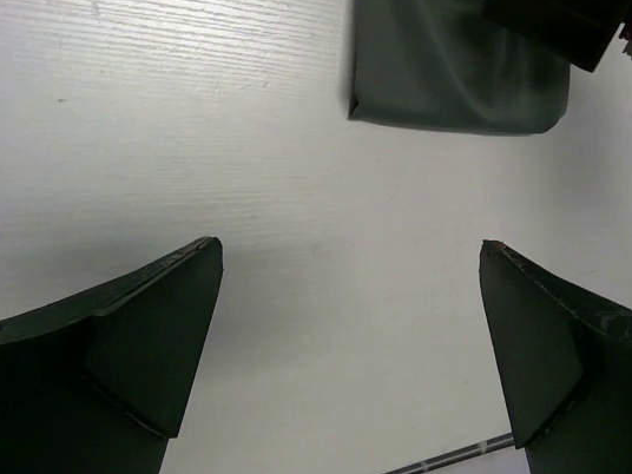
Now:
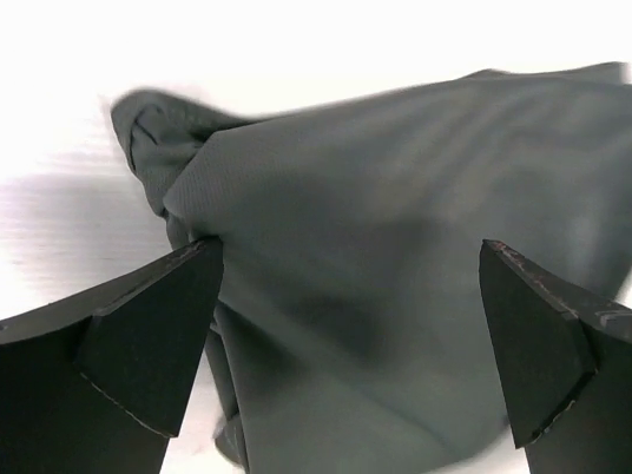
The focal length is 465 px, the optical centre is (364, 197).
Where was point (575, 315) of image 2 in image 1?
on the gripper
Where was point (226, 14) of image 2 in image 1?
out of view
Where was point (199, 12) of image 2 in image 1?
out of view
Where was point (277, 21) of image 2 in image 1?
out of view
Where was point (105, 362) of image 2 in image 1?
on the gripper
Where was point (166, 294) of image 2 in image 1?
on the gripper
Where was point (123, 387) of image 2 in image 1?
on the gripper
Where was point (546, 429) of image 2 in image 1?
on the gripper
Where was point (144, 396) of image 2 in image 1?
on the gripper
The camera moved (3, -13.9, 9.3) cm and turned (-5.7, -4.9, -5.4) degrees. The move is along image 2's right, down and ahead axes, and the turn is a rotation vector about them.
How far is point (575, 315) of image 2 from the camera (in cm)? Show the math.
Match in image 1: it moves with the camera, so can't triangulate
Depth ≈ 8.5 cm
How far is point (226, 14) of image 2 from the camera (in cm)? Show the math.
Match in image 1: out of view, so can't triangulate
Depth ≈ 16.2 cm
